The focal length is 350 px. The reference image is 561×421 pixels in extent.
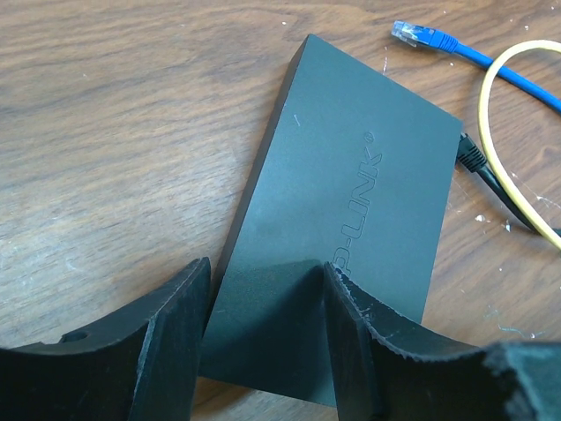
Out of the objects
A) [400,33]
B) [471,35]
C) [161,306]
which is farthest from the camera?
[471,35]

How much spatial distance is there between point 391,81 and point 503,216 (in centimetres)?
12.5

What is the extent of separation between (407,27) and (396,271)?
141 mm

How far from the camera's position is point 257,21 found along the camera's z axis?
18.3 cm

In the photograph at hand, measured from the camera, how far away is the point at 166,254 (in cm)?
15.4

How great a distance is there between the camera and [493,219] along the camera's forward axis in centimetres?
22.2

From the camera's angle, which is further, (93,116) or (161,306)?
(93,116)

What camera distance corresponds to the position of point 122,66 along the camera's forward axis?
0.518 ft

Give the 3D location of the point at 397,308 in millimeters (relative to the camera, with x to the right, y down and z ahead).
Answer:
(56, 47, 162)

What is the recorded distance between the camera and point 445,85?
0.729 ft

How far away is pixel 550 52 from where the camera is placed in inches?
10.35

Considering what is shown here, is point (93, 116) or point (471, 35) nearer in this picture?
point (93, 116)

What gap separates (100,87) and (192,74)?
4.2cm

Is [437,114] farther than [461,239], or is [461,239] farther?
[461,239]

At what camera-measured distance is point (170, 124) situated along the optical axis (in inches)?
6.38

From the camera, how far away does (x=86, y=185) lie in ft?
0.483

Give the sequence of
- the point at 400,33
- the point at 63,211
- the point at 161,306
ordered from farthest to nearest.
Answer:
the point at 400,33 > the point at 63,211 > the point at 161,306

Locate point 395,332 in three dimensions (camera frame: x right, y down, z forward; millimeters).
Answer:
(26, 27, 76)

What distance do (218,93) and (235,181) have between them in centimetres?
4.5

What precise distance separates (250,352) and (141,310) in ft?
0.201

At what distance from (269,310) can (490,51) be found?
0.786ft

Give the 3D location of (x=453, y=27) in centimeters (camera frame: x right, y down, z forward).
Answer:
(11.8, -12.5, 23.1)

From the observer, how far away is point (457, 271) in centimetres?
20.7
